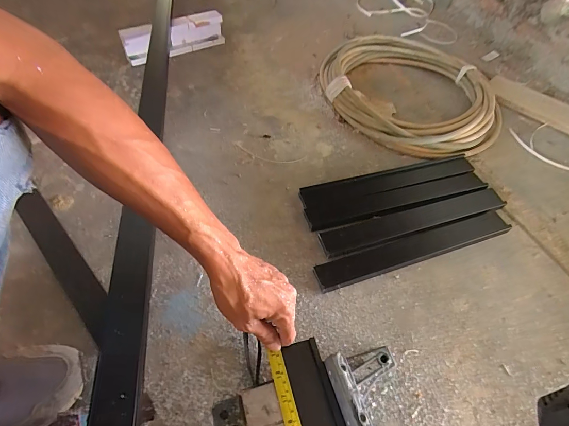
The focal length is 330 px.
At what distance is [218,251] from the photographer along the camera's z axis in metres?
0.332

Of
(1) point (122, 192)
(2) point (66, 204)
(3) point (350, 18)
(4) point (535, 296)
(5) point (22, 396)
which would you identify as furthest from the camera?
(3) point (350, 18)

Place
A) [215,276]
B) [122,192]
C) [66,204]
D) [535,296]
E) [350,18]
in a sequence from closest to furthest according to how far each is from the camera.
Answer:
1. [122,192]
2. [215,276]
3. [535,296]
4. [66,204]
5. [350,18]

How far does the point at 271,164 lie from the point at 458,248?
1.290ft

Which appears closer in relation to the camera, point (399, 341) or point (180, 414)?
point (180, 414)

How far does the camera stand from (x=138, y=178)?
0.924 feet

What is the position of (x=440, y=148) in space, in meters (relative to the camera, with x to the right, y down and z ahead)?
(0.338, -0.139, 0.713)

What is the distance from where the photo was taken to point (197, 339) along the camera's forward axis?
0.483 meters

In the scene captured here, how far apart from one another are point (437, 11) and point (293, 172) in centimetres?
86.0

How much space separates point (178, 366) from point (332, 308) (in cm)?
24.0

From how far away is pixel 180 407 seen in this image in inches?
16.99

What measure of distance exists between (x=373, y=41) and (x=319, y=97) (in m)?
0.240

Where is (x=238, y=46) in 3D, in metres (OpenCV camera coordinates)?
(-0.129, -0.468, 0.921)

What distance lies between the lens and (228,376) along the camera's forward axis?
455 mm

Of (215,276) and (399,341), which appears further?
(399,341)

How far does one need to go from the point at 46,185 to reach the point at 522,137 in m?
1.016

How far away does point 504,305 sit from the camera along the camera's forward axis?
0.536 m

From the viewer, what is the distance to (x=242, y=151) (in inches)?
27.63

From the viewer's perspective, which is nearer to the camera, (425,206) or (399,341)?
(399,341)

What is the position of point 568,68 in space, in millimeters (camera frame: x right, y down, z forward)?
(740, -377, 857)

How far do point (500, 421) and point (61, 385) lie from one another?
56.6 cm

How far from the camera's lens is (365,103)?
30.58 inches

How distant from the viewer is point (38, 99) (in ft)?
0.763
